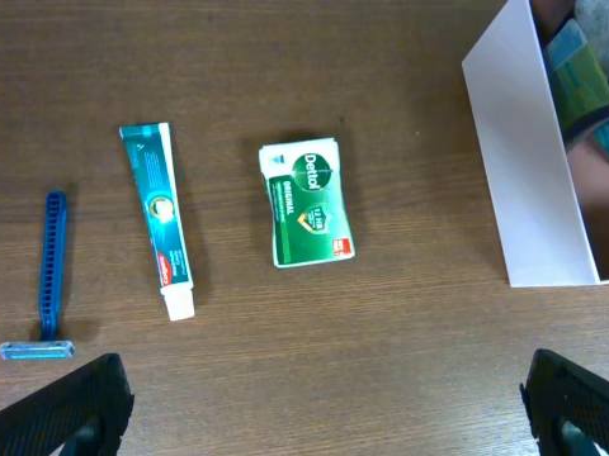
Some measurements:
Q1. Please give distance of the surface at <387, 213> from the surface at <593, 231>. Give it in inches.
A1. 6.6 in

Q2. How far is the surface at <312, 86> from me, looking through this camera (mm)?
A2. 329 mm

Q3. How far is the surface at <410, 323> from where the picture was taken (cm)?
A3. 30.0 cm

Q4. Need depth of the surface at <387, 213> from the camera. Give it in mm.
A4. 313 mm

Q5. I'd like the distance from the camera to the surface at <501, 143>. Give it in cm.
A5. 28.8 cm

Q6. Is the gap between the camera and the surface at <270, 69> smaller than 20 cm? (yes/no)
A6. no

